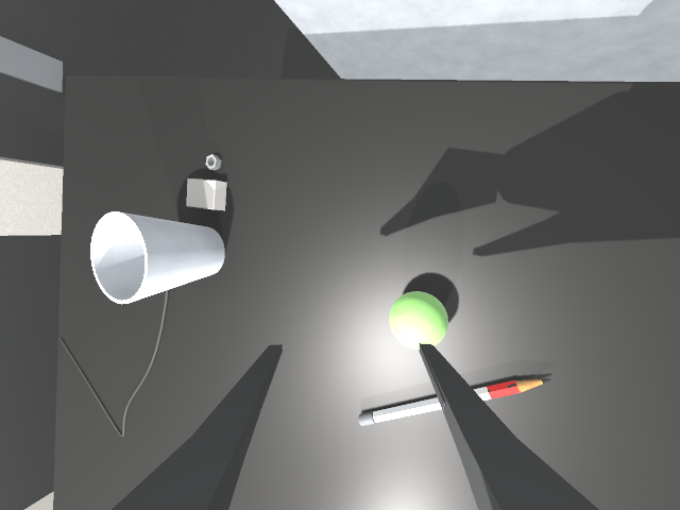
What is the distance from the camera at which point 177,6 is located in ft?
5.044

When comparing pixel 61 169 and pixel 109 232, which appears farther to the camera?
pixel 61 169

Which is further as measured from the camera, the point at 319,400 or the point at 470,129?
the point at 319,400

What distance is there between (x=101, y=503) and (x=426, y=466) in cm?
51.1

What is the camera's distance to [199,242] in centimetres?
27.0

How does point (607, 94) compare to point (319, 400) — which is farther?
point (319, 400)

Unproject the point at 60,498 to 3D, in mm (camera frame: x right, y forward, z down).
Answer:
(-466, 491, 405)

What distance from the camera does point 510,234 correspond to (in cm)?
19.8

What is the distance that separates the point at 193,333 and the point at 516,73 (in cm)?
99.3

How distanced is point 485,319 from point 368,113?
0.177 metres

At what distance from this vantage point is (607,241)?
17.7 cm

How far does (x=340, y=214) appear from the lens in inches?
9.70

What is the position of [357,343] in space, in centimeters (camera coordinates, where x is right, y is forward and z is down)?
(1.5, 24.9, 7.5)

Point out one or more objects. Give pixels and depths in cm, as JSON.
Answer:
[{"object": "nut", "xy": [211, 163], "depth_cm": 29.7}, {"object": "block", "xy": [206, 193], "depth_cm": 28.4}, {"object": "cup", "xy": [164, 255], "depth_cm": 23.2}, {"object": "pencil", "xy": [434, 404], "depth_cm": 21.9}, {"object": "ball", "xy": [418, 320], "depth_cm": 18.8}]

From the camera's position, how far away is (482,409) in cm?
10.0

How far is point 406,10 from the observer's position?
64.1 centimetres

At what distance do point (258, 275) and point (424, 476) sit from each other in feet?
0.721

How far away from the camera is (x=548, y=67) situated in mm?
751
